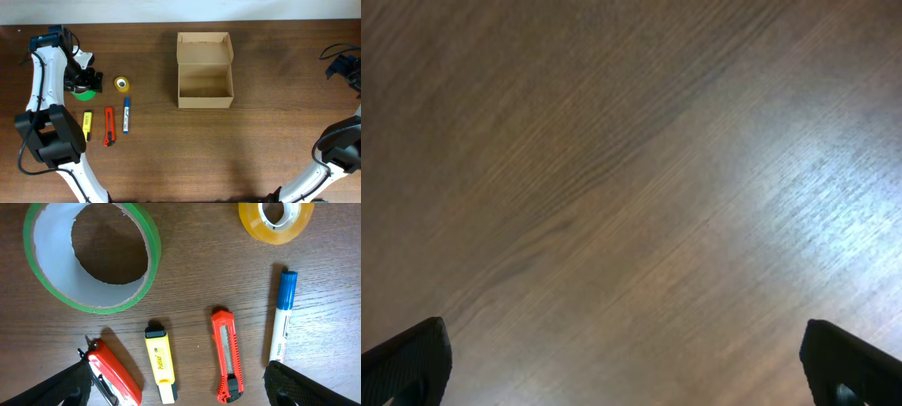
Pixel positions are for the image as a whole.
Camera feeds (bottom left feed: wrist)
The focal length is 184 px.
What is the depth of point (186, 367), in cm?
23.9
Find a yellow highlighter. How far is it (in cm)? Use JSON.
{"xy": [159, 366], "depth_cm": 21.8}
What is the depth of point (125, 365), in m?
0.235
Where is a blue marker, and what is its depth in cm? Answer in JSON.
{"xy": [281, 325], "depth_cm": 19.7}
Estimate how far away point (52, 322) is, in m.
0.204
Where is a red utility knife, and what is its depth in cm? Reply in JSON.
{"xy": [229, 355], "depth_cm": 22.3}
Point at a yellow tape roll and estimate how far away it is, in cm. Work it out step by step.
Position in the image: (265, 231)
Edge pixels: (242, 223), (307, 223)
Apparent size = 307 - 242 = 65 px
True size ~ 5.2 cm
Distance from the camera = focal length * true size / apparent size = 184 * 5.2 / 65 = 14.7 cm
